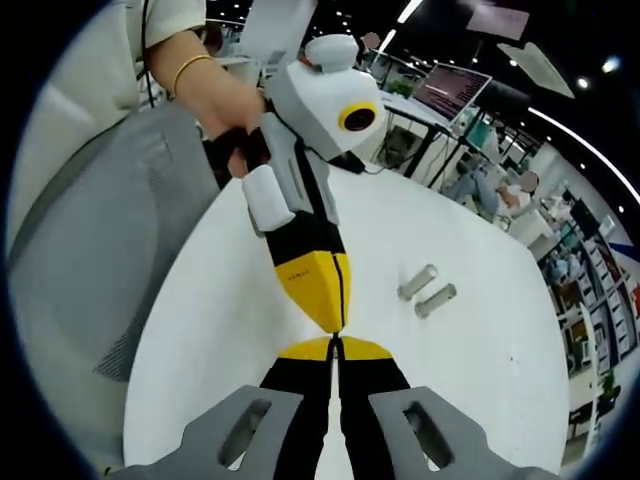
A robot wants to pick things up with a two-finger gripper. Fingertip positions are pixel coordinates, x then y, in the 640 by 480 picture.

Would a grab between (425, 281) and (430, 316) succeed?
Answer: No

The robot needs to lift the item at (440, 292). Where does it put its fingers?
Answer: [[436, 287], [437, 315]]

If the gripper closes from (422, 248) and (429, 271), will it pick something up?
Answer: No

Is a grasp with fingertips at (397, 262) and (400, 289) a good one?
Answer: No

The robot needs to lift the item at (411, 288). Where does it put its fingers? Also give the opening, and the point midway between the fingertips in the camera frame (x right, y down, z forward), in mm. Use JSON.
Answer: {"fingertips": [[408, 270], [427, 294]], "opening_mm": 41, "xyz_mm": [114, 50, 257]}

